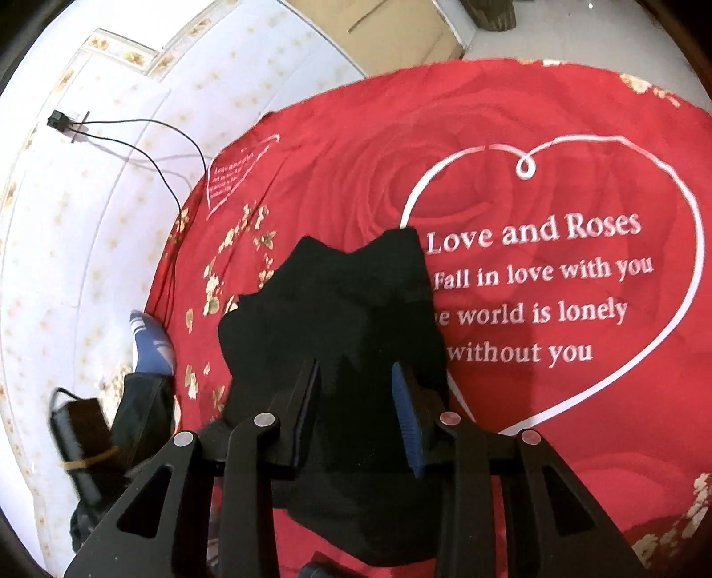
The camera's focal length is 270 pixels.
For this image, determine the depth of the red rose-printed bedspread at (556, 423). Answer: 4.1 inches
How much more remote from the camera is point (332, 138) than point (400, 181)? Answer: 3.6 inches
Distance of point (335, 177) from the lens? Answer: 10.7 inches
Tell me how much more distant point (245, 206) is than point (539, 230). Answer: 10.6 inches
